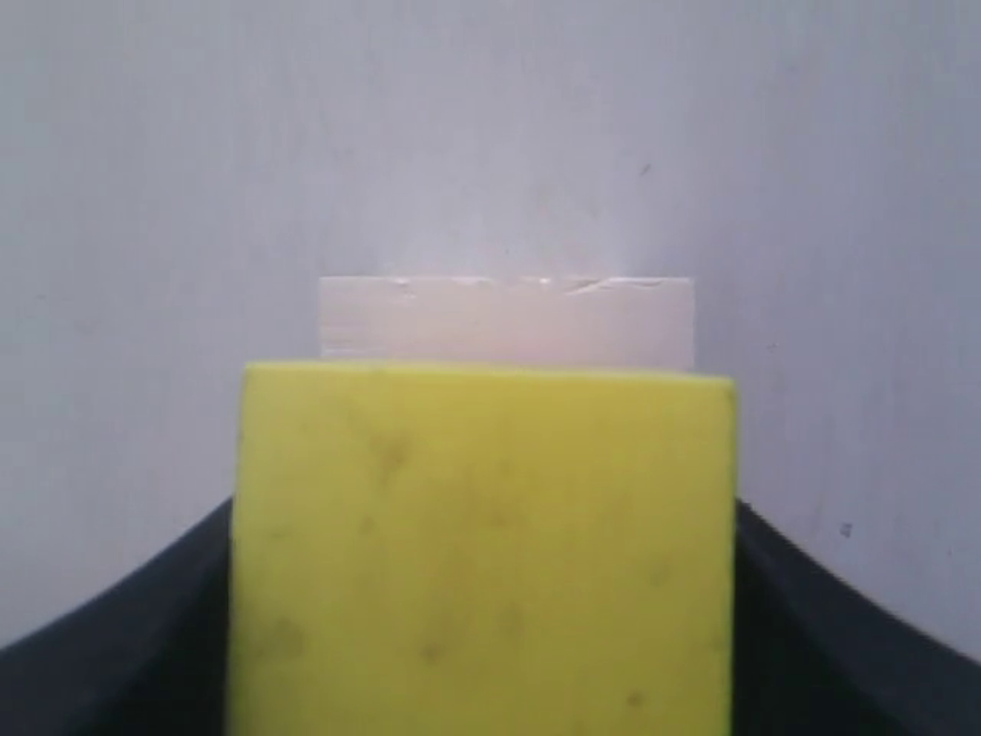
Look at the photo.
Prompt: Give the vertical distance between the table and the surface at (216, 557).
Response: 15.7 centimetres

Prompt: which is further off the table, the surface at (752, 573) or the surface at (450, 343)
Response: the surface at (752, 573)

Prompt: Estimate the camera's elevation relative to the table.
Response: 23.7 centimetres

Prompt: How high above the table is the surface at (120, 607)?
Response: 16.7 centimetres

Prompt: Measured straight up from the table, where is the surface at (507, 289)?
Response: 7.7 centimetres

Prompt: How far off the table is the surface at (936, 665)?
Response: 17.2 centimetres

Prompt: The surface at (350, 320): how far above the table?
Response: 7.7 centimetres

